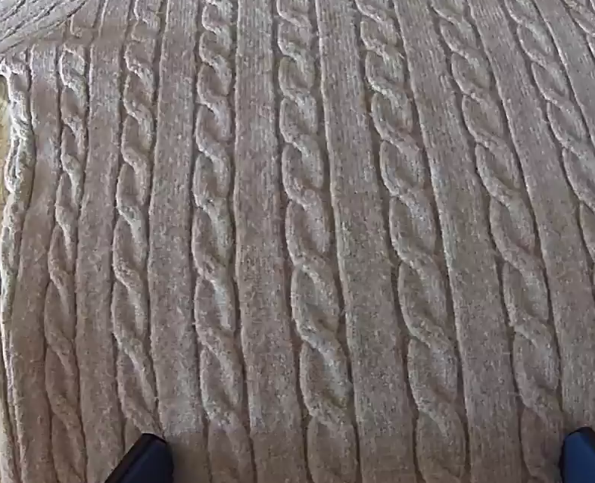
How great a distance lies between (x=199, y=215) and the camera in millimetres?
138

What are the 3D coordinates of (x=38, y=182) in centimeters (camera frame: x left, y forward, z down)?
(9.5, 15.1, -2.4)

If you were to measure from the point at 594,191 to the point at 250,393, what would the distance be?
12.0 centimetres

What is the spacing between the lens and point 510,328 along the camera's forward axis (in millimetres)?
115

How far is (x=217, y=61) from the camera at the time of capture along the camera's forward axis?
156 millimetres

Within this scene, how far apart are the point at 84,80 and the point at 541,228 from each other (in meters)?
0.171

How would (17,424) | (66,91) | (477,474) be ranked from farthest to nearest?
1. (66,91)
2. (17,424)
3. (477,474)

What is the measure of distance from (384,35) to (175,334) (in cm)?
12.0

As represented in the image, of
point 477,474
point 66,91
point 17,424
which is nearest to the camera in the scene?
point 477,474

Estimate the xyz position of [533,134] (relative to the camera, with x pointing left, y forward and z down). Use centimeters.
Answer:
(-7.3, 13.3, -3.7)

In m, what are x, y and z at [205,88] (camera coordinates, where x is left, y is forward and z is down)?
(0.032, 0.153, -0.053)

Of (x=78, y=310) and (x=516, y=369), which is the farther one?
(x=78, y=310)

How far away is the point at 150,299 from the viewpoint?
133mm

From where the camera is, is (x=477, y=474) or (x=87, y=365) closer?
(x=477, y=474)

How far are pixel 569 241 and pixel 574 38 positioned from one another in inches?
3.45

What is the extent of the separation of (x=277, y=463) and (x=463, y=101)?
123 mm

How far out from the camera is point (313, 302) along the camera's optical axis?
125mm

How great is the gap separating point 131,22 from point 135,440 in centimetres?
15.8

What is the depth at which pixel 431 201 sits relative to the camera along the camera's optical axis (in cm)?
12.9

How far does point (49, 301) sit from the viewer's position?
137 mm

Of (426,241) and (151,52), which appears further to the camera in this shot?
(151,52)

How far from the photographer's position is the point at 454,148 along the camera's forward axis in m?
0.134

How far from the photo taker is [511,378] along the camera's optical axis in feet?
0.363
